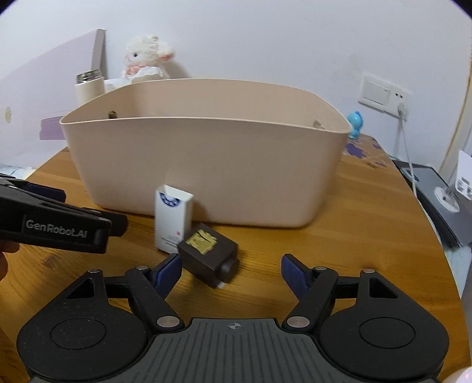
Length of the straight line joining the plush lamb near (x=147, y=59) and the gold character near (x=202, y=241)? Tell me briefly. Answer: Straight line: 512 mm.
Length of the straight line joining the round wooden table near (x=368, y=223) and the small white box near (x=173, y=218)? Tell me briefly. Answer: Straight line: 238 mm.
Length of the straight line joining the white flask near (x=88, y=87) and the beige plastic bin near (x=206, y=164)? Tell me briefly. Answer: Straight line: 354 mm.
how wide the gold character is? Tell me briefly. Answer: Approximately 21 mm.
Is the round wooden table or is the gold character the farther one from the camera? Tell me briefly. Answer: Farther: the round wooden table
